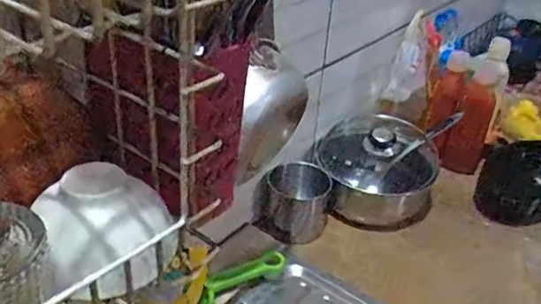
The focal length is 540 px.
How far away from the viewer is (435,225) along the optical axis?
96.4 cm

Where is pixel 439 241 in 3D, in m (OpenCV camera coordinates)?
(0.293, 0.155, 0.942)

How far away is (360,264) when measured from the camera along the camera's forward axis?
883mm

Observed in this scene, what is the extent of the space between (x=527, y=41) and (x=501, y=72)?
65.0cm

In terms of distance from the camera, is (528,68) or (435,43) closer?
(435,43)

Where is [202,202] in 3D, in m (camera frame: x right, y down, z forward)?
(-0.056, 0.042, 0.447)

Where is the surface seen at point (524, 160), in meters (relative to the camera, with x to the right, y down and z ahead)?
(0.513, 0.017, 1.100)

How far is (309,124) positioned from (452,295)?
1.202ft

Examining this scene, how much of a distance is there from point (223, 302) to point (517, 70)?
4.032 ft

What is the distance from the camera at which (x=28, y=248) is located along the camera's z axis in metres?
0.329

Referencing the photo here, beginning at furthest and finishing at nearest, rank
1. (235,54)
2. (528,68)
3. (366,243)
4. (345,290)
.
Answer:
(528,68) > (366,243) > (345,290) > (235,54)

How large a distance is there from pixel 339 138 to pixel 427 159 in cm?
17.3

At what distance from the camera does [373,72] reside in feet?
3.543

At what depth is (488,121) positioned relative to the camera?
1.168 m

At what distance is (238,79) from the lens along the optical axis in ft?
1.371

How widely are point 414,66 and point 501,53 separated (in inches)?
8.91

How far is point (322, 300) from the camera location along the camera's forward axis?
2.671ft

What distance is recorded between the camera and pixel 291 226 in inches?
36.23

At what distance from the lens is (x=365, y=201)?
909 millimetres

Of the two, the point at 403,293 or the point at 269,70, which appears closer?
the point at 269,70

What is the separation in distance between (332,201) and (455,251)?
226 millimetres

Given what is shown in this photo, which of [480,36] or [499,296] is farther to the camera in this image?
[480,36]

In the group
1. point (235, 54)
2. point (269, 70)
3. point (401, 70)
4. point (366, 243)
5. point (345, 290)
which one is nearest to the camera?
point (235, 54)
